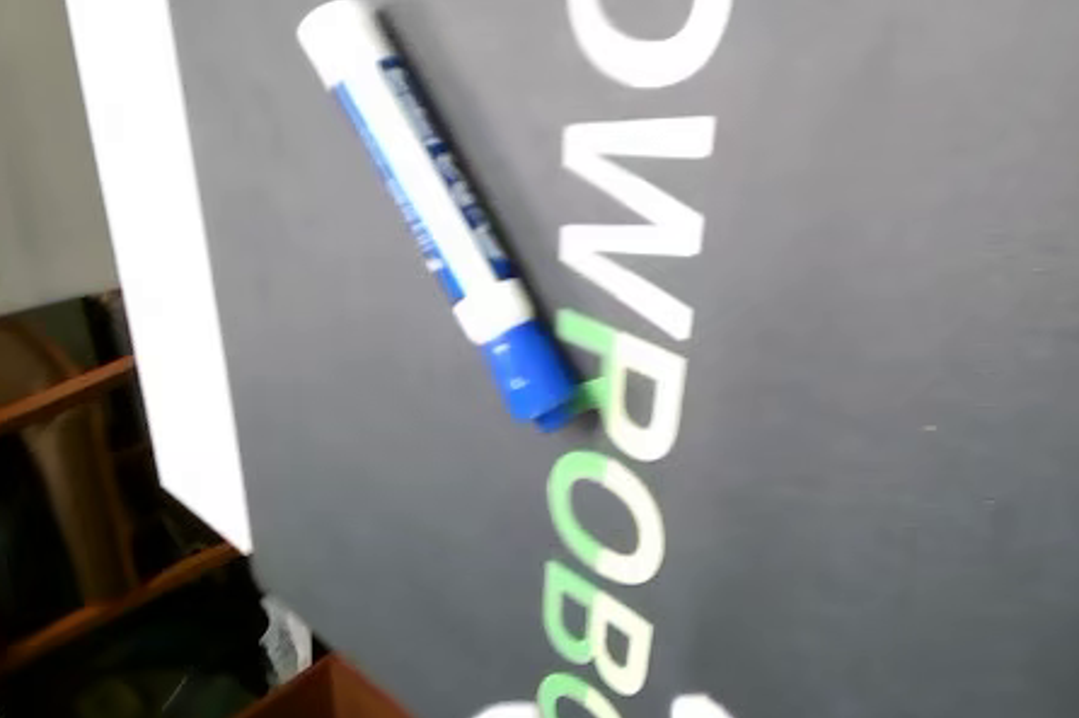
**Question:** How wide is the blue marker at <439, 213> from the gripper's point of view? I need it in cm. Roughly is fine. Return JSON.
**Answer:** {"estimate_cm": 2}

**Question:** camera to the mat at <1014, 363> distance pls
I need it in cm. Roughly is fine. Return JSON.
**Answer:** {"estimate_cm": 15}

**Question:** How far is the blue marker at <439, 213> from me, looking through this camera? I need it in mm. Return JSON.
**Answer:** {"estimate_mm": 208}

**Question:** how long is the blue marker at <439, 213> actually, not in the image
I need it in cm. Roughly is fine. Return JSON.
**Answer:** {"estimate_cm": 12}

